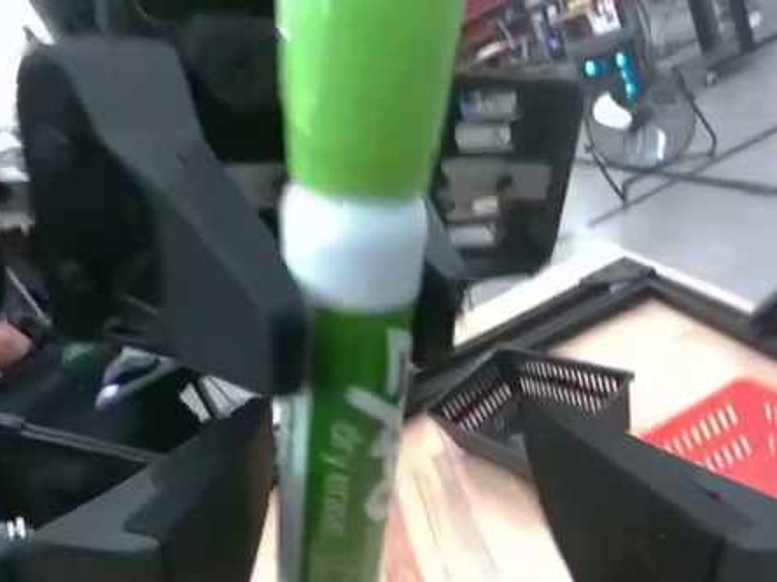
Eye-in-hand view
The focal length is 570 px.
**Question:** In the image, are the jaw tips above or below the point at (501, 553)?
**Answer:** above

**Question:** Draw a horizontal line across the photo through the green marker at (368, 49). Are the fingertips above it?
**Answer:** no

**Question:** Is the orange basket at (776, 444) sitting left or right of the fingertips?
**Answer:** right

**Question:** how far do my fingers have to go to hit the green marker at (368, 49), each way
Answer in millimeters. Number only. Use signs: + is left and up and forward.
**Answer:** [8, 61, -30]

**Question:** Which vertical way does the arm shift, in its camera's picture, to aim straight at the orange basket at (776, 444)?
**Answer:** down

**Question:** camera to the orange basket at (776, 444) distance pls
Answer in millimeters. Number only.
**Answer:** 368

